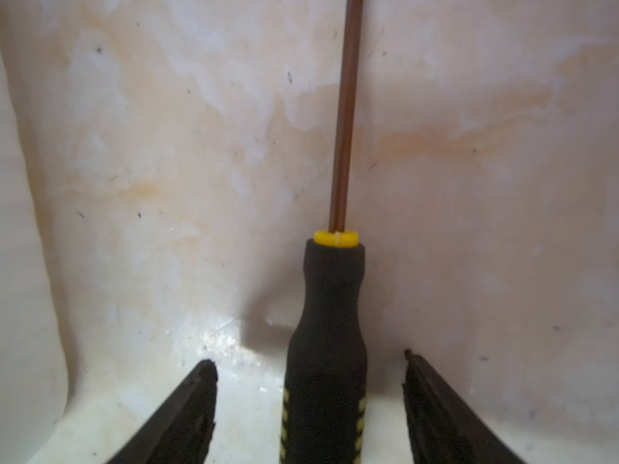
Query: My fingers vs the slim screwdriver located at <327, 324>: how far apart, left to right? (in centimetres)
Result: right by 0.7 cm
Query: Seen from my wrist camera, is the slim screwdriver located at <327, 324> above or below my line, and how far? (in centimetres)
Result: up by 2.5 cm
